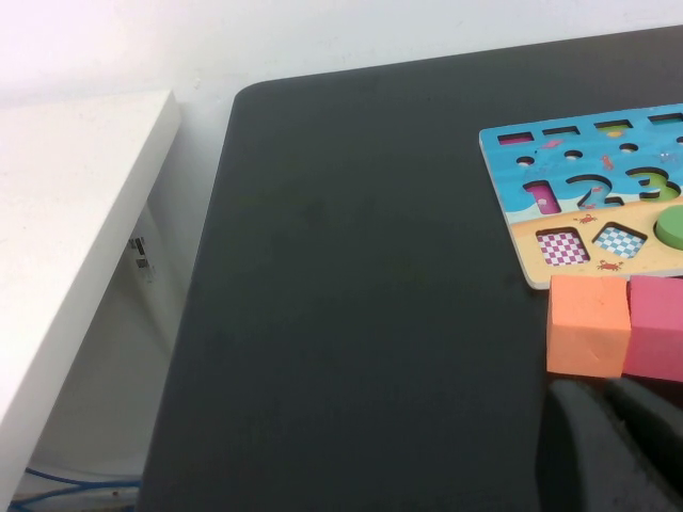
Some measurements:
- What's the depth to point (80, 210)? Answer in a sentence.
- The camera is separated from point (80, 210) by 47.1 centimetres.
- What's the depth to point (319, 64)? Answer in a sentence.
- The camera is separated from point (319, 64) by 62.9 centimetres.
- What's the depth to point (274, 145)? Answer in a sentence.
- The camera is separated from point (274, 145) by 53.3 centimetres.
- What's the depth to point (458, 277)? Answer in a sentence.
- The camera is separated from point (458, 277) by 38.6 centimetres.
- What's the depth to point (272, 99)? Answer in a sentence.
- The camera is separated from point (272, 99) by 60.0 centimetres.
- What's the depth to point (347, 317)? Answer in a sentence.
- The camera is separated from point (347, 317) by 37.1 centimetres.
